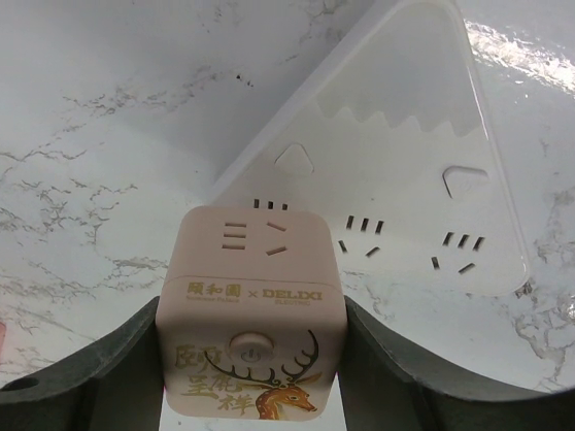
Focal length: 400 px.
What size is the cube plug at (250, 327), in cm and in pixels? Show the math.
Physical size: about 7.2 cm
Endpoints: (246, 419), (257, 209)
Size in pixels = sqrt((257 - 246)^2 + (419 - 209)^2) = 210 px
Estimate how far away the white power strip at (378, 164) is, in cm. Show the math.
Physical size: about 10.4 cm
Endpoints: (234, 205), (492, 133)
Size in pixels = sqrt((492 - 234)^2 + (205 - 133)^2) = 268 px
Depth = focal length * physical size / size in pixels = 400 * 10.4 / 268 = 15.5 cm
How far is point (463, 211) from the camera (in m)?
0.164
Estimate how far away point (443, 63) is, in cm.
13.2
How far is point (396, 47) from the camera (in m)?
0.131
